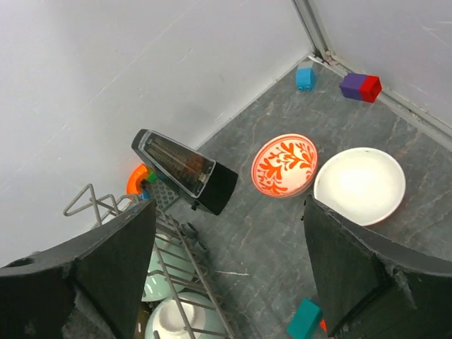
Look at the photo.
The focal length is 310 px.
### How far to go forward till I'm level with the bowl at (x=360, y=179)? Answer in a sentence.
Counting only the direction the gripper points, the bowl at (x=360, y=179) is ahead of the jaw tips by 179 mm.

### Measure the sideways offset of the bowl at (x=360, y=179) from the jaws. Answer in a sentence.
Centering the tool tip on the bowl at (x=360, y=179) calls for a sideways translation of 181 mm right.

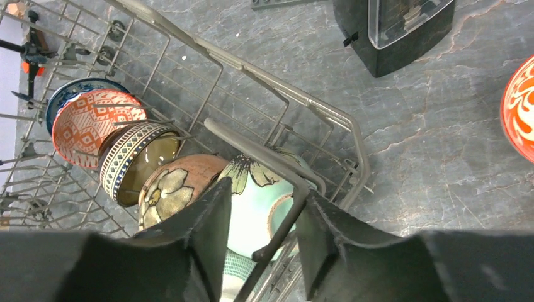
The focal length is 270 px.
### How far to go forward till I'm level with the red-floral bowl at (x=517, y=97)? Answer in a sentence.
Counting only the direction the gripper points, the red-floral bowl is ahead of the jaw tips by 89 mm.

### Measure the sideways offset of the red-floral bowl from the jaws. Answer in a sentence.
Centering the tool tip on the red-floral bowl calls for a sideways translation of 204 mm right.

